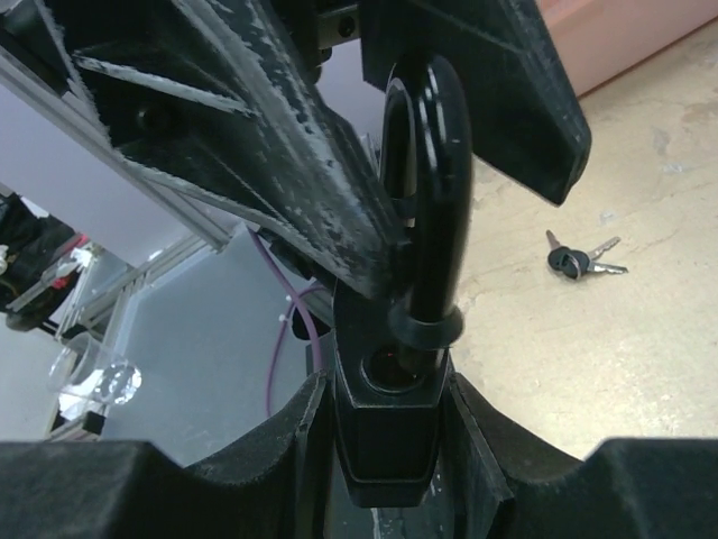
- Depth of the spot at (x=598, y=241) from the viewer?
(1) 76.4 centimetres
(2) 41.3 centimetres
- (2)
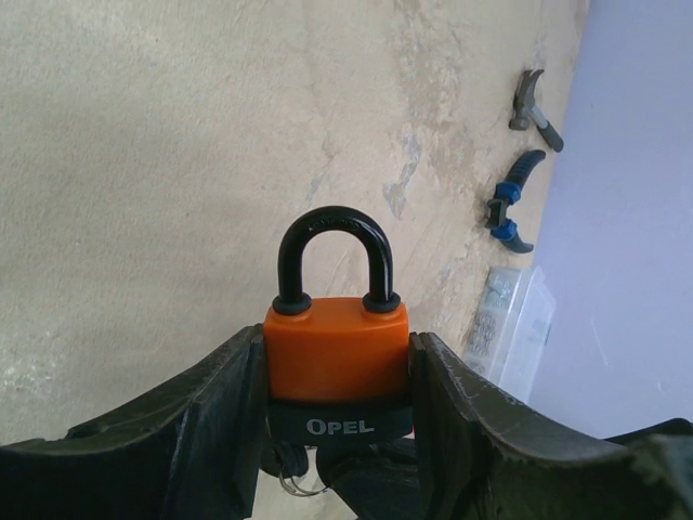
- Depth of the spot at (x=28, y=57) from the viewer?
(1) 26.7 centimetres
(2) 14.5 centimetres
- (2)
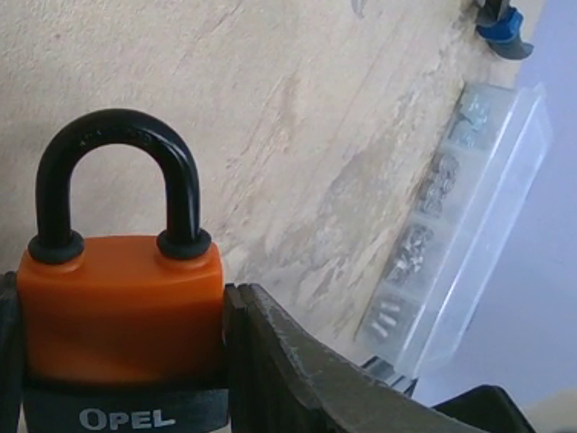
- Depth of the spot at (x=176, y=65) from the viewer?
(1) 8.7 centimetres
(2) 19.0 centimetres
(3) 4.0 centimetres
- (2)
